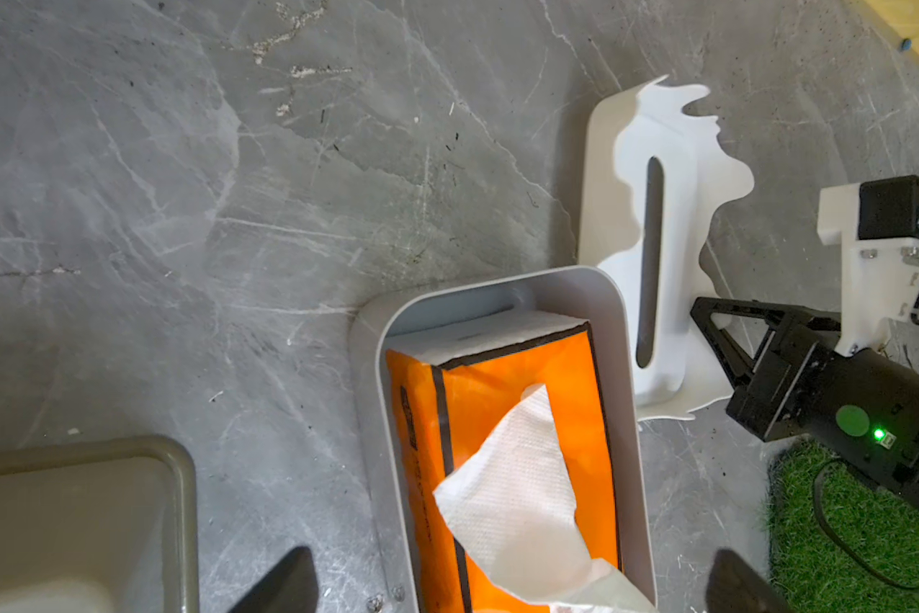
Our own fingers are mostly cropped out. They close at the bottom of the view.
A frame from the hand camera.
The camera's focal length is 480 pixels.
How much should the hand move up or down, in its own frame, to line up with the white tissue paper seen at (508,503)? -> Down by 0.058 metres.
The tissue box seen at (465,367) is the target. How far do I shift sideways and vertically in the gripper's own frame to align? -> Left by 0.016 metres, down by 0.026 metres.
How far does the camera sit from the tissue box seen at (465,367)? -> Roughly 0.202 metres.
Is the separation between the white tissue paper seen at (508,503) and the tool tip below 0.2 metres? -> Yes.
